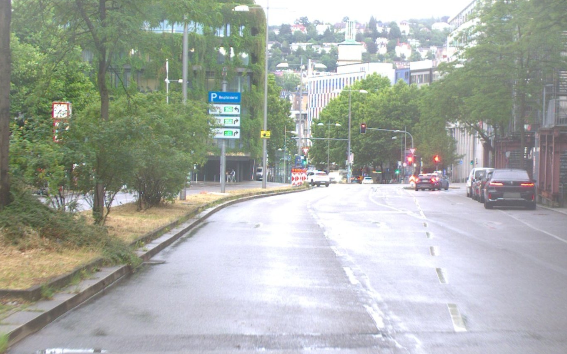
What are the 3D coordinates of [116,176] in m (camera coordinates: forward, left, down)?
(28.65, 3.34, -0.01)

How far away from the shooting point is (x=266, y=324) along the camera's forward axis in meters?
14.8

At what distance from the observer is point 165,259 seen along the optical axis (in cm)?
2540

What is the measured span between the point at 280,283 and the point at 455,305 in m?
3.61

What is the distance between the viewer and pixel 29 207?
72.0ft

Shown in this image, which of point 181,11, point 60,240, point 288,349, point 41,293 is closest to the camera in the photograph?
point 288,349

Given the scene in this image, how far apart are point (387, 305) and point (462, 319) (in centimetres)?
162

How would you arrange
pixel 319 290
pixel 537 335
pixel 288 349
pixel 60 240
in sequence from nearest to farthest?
pixel 288 349 → pixel 537 335 → pixel 319 290 → pixel 60 240

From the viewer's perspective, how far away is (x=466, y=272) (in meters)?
22.2

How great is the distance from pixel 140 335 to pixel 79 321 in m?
1.33

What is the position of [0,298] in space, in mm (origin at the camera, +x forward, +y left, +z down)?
(14933, 2960, 1262)

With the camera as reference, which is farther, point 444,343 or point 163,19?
point 163,19

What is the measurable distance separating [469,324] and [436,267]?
330 inches

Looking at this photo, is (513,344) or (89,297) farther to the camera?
(89,297)

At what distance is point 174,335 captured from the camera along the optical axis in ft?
45.0

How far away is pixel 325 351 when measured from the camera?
1248cm

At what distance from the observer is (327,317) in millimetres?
15536

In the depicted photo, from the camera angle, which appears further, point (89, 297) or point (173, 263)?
point (173, 263)

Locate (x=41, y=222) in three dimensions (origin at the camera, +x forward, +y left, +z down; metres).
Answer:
(21.58, 3.65, 0.68)

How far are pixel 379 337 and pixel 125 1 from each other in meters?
20.8

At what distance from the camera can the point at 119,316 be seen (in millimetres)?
15472

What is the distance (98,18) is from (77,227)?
424 inches

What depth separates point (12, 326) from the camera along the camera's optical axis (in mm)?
13271
